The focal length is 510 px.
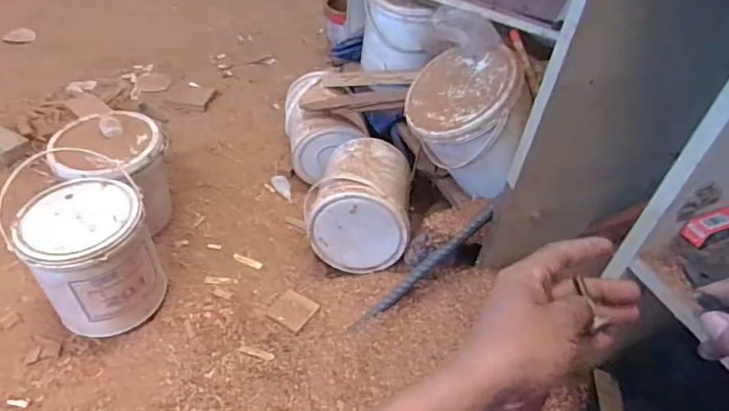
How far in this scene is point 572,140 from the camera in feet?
2.93

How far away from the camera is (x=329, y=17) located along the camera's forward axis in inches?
58.70

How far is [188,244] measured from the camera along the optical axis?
40.63 inches

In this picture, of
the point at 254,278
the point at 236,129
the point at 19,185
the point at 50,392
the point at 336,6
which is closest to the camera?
the point at 50,392

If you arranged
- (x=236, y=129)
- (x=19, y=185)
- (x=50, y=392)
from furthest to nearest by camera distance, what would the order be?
(x=236, y=129), (x=19, y=185), (x=50, y=392)

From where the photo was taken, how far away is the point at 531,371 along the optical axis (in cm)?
28.3

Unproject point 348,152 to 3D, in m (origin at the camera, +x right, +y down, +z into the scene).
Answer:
(-0.032, -0.101, 0.980)

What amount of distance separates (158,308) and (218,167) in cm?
43.9

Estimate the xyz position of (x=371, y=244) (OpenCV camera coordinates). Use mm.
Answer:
(12, 69, 905)

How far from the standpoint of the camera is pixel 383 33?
1014 mm

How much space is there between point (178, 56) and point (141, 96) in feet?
1.06

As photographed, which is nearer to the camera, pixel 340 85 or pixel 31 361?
pixel 31 361

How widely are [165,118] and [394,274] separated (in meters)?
0.82

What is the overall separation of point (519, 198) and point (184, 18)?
1559 millimetres

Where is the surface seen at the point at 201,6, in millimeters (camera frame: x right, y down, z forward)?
(-654, -799, 2044)

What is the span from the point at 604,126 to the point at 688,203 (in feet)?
1.14

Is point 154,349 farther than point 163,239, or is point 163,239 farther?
point 163,239

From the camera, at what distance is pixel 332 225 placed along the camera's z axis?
900 millimetres

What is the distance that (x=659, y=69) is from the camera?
27.16 inches

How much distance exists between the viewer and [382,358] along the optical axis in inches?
31.35

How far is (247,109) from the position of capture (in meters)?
1.43

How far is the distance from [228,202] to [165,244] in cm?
17.2

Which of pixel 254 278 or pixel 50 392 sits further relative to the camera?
pixel 254 278
